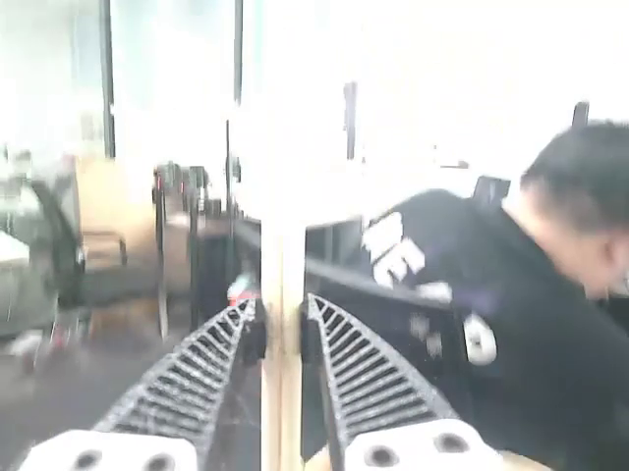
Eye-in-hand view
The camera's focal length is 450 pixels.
If I'm looking through this camera, how far away is pixel (103, 64), in meters? 2.23 meters.
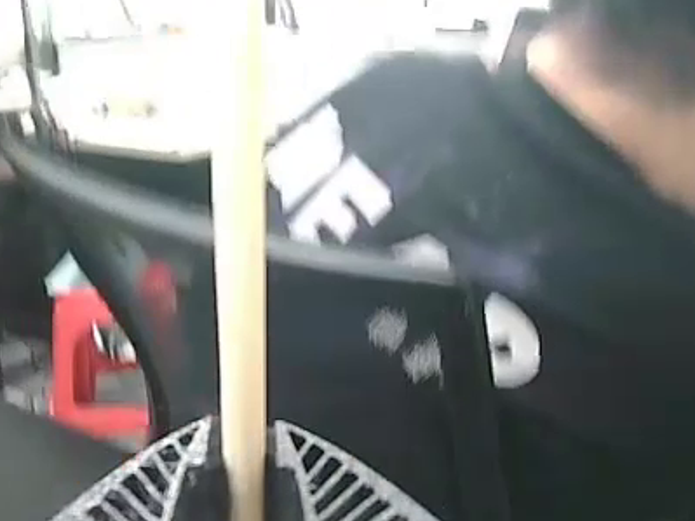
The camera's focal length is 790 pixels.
If I'm looking through this camera, how far away is pixel (617, 23), in meters? 0.44 meters.
